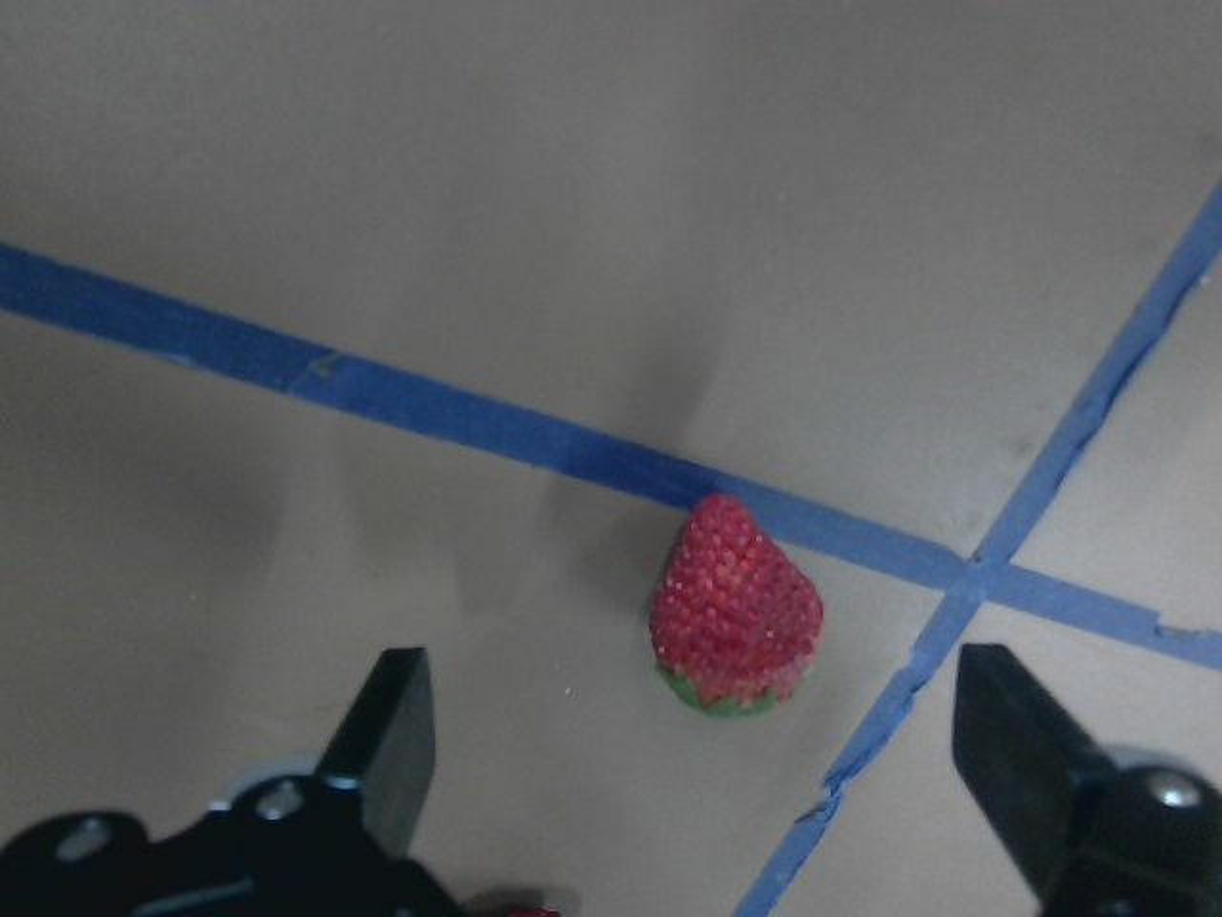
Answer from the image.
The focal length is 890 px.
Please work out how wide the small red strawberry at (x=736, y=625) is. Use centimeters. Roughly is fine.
about 3 cm

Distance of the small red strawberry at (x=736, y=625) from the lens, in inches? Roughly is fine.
about 6 in

